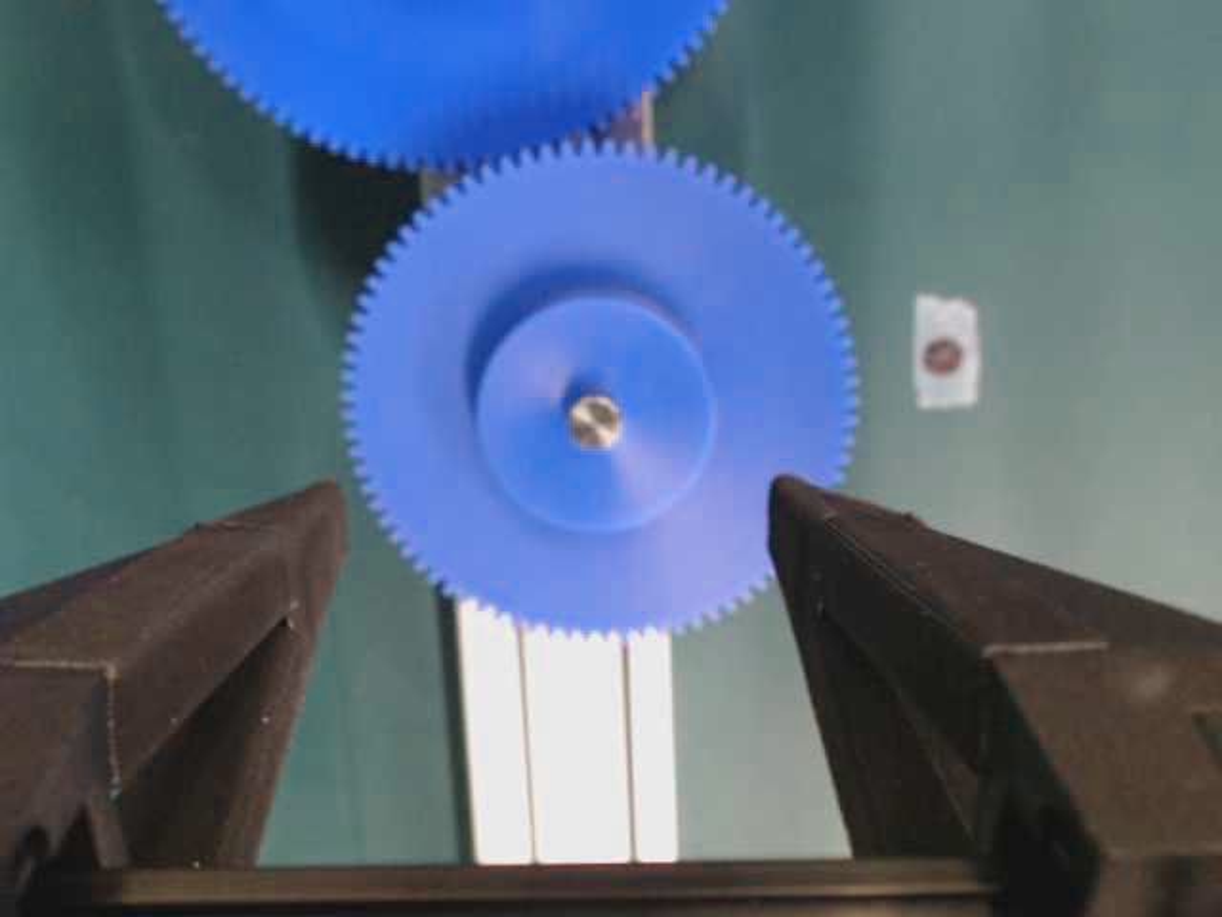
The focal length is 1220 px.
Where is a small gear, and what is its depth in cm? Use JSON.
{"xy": [598, 306], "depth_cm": 27.9}
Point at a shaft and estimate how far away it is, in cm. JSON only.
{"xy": [594, 419], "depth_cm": 28.1}
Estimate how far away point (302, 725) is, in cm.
39.8
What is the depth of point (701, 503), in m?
0.298
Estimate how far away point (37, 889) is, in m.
0.090
